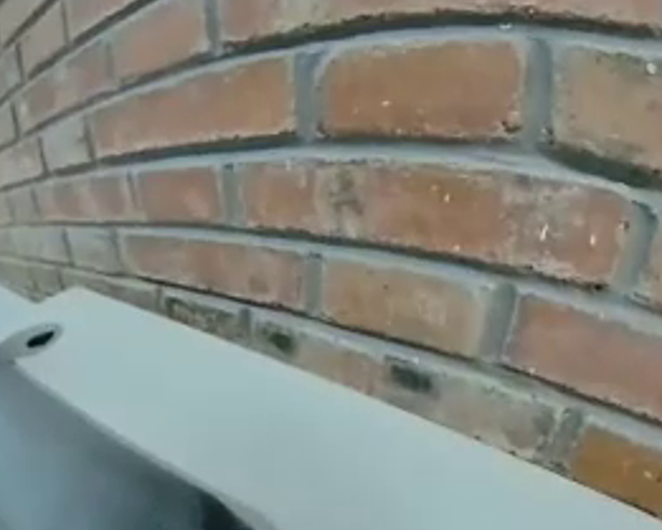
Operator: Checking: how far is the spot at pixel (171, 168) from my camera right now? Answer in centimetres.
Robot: roughly 30.2 centimetres
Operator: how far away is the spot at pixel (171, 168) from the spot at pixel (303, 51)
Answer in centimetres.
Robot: roughly 14.2 centimetres
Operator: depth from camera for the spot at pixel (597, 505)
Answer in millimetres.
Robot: roughly 123 millimetres
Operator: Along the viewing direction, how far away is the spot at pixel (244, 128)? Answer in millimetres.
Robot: roughly 257 millimetres
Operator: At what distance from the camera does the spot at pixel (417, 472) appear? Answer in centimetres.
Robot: roughly 14.0 centimetres
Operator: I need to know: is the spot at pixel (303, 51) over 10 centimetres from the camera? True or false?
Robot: true
